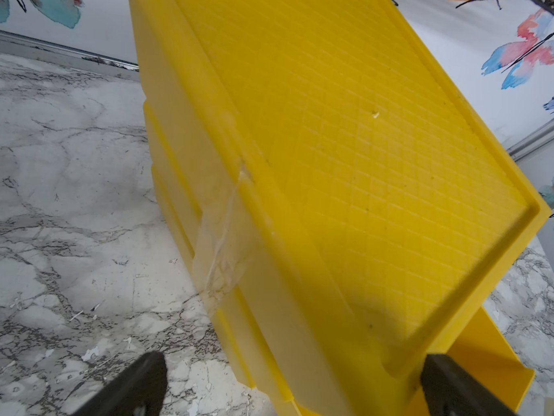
(1) Going 7 inches along the direction the fingers point: short of the drawer chest at (342,132) still?
Solution: No.
(2) hand lined up w/ the drawer chest at (342,132) to within 1.5 inches?
Solution: No.
